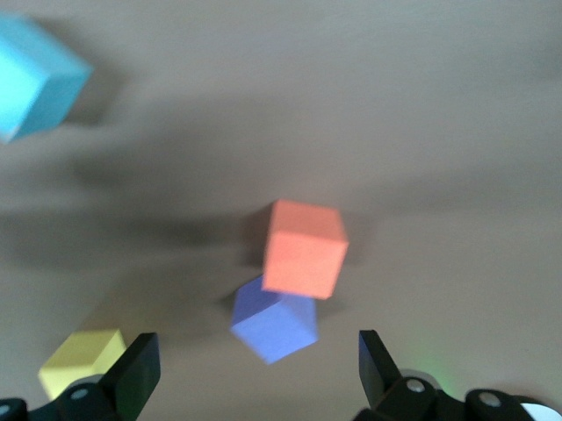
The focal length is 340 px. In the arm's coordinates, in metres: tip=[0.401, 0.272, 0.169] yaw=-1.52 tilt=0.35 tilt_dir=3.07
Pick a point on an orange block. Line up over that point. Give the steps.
Orange block: at (307, 239)
Going straight down, the gripper lands at: (277, 192)
Error right in the picture: about 0.026 m
Error up in the picture: about -0.014 m
Picture right, in the arm's axes = (cos(yaw), sin(yaw)) = (cos(-1.52), sin(-1.52)) = (0.051, -0.999)
Picture up, in the arm's axes = (-sin(yaw), cos(yaw)) = (0.999, 0.051)
Move = error right * picture right + error up * picture up = 0.026 * (0.051, -0.999) + (-0.014) * (0.999, 0.051) = (-0.013, -0.027) m
New position = tip + move = (0.401, 0.272) + (-0.013, -0.027) = (0.388, 0.245) m
Length of the move = sqrt((-0.013)^2 + (-0.027)^2) = 0.030 m
Already lined up (within 0.02 m)? 0.030 >= 0.02, so no
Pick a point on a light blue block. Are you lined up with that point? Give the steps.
Light blue block: at (274, 324)
Going straight down, the gripper lands at: (277, 192)
Error right in the picture: about -0.002 m
Error up in the picture: about -0.108 m
Picture right, in the arm's axes = (cos(yaw), sin(yaw)) = (cos(-1.52), sin(-1.52)) = (0.051, -0.999)
Picture up, in the arm's axes = (-sin(yaw), cos(yaw)) = (0.999, 0.051)
Move = error right * picture right + error up * picture up = -0.002 * (0.051, -0.999) + (-0.108) * (0.999, 0.051) = (-0.108, -0.004) m
New position = tip + move = (0.401, 0.272) + (-0.108, -0.004) = (0.293, 0.268) m
Length of the move = sqrt((-0.108)^2 + (-0.004)^2) = 0.108 m
Lined up (within 0.02 m)? 0.108 >= 0.02, so no
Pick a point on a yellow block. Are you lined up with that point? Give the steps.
Yellow block: at (86, 354)
Going straight down, the gripper lands at: (277, 192)
Error right in the picture: about -0.212 m
Error up in the picture: about -0.178 m
Picture right, in the arm's axes = (cos(yaw), sin(yaw)) = (cos(-1.52), sin(-1.52)) = (0.051, -0.999)
Picture up, in the arm's axes = (-sin(yaw), cos(yaw)) = (0.999, 0.051)
Move = error right * picture right + error up * picture up = -0.212 * (0.051, -0.999) + (-0.178) * (0.999, 0.051) = (-0.189, 0.203) m
New position = tip + move = (0.401, 0.272) + (-0.189, 0.203) = (0.212, 0.475) m
Length of the move = sqrt((-0.189)^2 + 0.203^2) = 0.277 m
Lined up (within 0.02 m)? 0.277 >= 0.02, so no
